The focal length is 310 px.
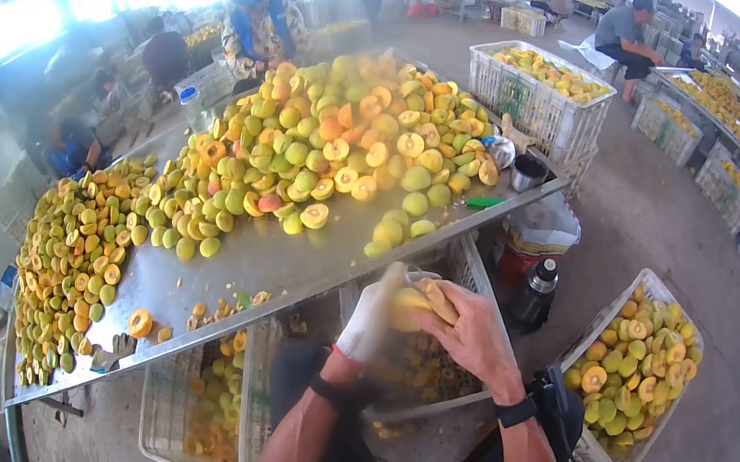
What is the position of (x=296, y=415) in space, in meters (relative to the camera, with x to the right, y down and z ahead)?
(-0.100, 0.238, 0.338)

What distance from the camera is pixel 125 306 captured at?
2.055 feet

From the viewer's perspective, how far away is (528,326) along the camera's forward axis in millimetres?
855

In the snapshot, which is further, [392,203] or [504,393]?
[392,203]

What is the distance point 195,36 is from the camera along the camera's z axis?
2.99m

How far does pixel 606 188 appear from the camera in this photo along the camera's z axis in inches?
55.42

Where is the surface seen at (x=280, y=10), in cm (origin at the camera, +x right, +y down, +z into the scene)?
(-49.2, -116.5, 125.9)

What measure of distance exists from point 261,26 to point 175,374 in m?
1.59

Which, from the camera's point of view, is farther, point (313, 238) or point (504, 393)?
point (313, 238)

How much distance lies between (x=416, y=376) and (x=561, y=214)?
2.214 feet

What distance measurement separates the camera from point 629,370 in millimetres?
475

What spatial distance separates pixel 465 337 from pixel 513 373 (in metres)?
0.07

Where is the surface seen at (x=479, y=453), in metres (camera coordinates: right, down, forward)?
(0.261, 0.549, 0.572)

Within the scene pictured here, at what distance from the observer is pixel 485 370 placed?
0.30 meters

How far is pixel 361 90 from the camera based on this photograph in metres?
0.78

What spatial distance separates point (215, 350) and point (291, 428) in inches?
28.59

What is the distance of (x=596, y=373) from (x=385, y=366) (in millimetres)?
582

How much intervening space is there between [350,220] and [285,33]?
1.29 meters

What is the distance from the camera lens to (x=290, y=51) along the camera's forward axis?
1406mm

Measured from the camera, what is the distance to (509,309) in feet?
2.79
